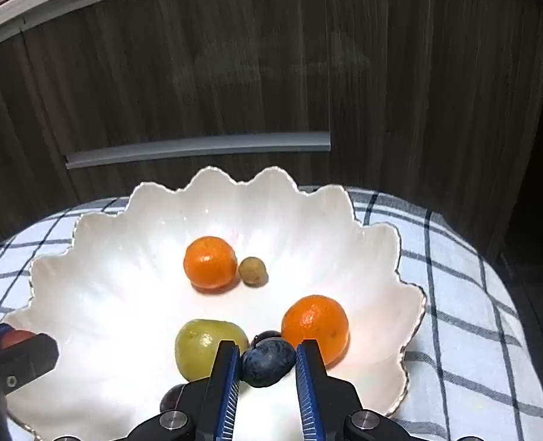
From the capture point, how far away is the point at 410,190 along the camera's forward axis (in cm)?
70.1

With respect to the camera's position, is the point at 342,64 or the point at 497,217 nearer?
the point at 342,64

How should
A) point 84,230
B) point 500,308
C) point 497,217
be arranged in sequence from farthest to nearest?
point 497,217 → point 84,230 → point 500,308

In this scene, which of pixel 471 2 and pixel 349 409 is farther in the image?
pixel 471 2

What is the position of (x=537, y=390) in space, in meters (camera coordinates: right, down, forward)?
(0.186, 0.112, 0.180)

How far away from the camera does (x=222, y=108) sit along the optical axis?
0.640 metres

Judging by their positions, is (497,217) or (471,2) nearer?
(471,2)

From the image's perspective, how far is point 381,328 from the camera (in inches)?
8.26

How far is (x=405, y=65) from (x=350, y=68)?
95 millimetres

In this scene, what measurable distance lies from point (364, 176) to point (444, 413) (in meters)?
0.556

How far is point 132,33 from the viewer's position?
0.555m

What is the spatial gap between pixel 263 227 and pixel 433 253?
0.155 m

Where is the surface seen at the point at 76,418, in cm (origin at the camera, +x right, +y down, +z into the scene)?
(-13.0, 12.8, 18.9)

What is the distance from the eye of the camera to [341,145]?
0.662 metres

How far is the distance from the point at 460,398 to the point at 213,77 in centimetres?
59.6

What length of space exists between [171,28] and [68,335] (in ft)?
1.712

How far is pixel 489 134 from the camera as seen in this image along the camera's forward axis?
0.597 metres

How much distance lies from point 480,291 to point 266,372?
0.725 feet

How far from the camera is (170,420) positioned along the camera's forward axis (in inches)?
2.76

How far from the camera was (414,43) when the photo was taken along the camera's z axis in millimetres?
525

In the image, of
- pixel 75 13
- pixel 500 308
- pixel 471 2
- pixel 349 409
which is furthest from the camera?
pixel 75 13

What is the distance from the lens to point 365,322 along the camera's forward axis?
0.228 metres

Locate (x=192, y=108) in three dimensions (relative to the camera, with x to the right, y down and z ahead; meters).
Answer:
(-0.145, -0.210, 0.644)
